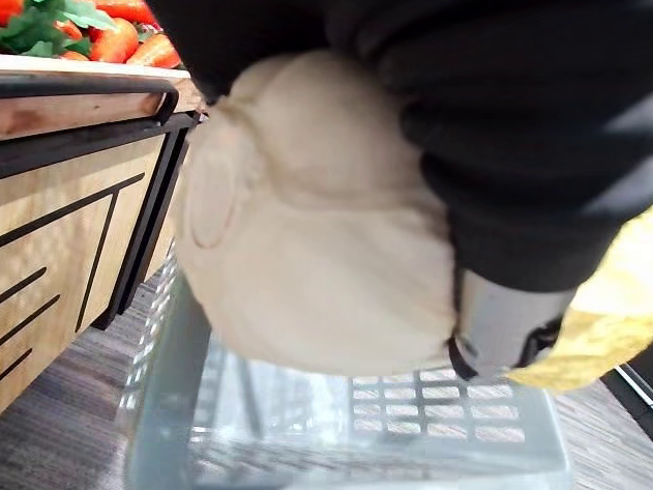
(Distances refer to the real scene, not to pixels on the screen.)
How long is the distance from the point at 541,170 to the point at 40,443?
0.976 meters

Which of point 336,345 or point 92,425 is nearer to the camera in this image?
point 336,345

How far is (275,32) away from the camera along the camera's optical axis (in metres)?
0.073

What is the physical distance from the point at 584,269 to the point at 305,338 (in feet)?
0.250

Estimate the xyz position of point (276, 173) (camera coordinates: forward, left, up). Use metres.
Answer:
(0.089, 0.014, 0.020)

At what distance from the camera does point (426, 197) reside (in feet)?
0.260

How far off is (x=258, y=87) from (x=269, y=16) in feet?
0.059

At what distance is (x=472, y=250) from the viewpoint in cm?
7.5

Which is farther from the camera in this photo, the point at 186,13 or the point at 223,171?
the point at 223,171

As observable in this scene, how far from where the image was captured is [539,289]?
0.246 feet

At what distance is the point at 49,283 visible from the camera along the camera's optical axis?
0.602 m

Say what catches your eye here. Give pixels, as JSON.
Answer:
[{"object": "basket", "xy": [356, 436]}]

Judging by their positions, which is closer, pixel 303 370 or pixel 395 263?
pixel 395 263

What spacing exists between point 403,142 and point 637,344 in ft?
0.525

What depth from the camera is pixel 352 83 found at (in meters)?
0.077

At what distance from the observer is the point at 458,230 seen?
7.6 cm

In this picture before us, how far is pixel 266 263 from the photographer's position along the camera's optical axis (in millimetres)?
95

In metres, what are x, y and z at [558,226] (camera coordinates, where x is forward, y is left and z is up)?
(0.060, -0.045, 0.004)
